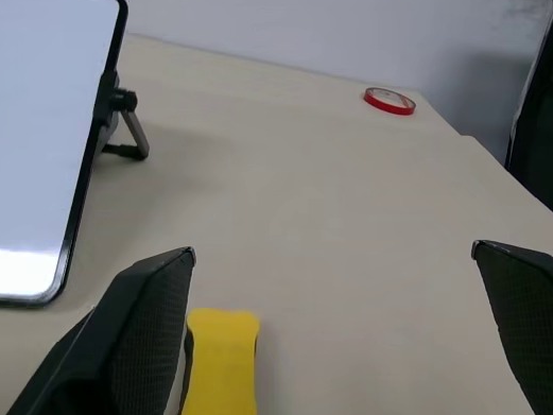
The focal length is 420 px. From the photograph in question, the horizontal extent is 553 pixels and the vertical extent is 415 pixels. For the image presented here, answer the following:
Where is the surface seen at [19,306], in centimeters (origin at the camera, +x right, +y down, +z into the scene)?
(-12.8, 5.0, 21.1)

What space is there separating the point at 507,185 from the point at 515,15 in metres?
0.400

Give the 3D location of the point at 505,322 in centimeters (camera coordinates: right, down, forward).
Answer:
(4.9, 2.5, 8.7)

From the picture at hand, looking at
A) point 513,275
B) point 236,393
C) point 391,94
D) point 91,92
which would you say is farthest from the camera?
point 391,94

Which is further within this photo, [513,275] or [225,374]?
[225,374]

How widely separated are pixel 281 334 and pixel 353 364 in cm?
4.3

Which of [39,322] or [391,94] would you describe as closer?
[39,322]

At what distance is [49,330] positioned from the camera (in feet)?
0.676

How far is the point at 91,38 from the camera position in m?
0.267

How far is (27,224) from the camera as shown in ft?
0.719

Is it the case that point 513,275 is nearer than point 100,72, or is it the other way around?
point 513,275

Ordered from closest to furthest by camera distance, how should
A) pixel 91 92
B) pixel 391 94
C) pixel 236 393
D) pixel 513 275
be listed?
1. pixel 513 275
2. pixel 236 393
3. pixel 91 92
4. pixel 391 94

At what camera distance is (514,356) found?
83 millimetres

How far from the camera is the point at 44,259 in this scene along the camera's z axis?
0.706ft

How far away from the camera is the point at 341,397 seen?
0.208 m

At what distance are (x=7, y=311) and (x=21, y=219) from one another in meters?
0.047

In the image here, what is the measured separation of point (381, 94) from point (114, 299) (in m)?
0.644

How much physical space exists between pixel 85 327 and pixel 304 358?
17.7 cm

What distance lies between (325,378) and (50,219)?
0.545 feet

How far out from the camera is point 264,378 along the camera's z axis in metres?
0.209

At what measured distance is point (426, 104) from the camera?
2.389 ft

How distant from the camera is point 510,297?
3.36 inches

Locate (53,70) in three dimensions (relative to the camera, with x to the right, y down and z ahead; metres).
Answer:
(-0.132, -0.081, 0.255)
